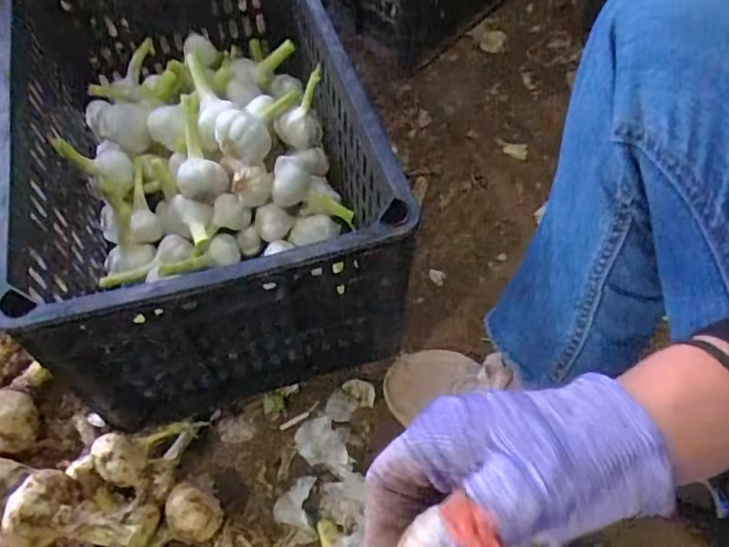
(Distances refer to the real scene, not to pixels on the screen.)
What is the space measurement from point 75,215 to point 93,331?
0.650 feet

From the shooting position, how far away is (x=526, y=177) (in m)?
0.753

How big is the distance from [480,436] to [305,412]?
428 millimetres

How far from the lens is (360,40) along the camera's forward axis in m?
0.847

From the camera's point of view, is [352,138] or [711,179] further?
[352,138]

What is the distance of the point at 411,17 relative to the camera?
77.5 centimetres

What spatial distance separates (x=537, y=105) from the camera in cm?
81.1

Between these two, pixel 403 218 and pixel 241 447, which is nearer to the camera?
pixel 403 218

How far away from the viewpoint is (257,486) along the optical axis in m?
0.591

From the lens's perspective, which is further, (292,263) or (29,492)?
(29,492)

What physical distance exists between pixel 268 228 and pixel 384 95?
32.0cm

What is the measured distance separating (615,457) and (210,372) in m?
0.394

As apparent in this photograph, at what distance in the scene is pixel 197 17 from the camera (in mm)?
695

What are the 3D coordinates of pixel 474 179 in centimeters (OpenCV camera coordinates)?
(14.3, -12.2, 74.5)

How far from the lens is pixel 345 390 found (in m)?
0.623

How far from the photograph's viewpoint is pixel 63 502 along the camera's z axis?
49.6 centimetres

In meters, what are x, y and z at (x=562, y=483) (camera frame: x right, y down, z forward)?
(0.070, 0.075, 0.203)

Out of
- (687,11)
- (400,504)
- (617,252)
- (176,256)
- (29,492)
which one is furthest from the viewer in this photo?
(176,256)

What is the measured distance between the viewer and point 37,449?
0.592 meters

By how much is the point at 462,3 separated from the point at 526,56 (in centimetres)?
12.0

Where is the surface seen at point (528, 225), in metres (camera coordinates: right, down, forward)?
(0.206, -0.060, 0.718)

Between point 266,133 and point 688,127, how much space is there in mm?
394

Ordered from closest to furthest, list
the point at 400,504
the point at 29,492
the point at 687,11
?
1. the point at 400,504
2. the point at 687,11
3. the point at 29,492
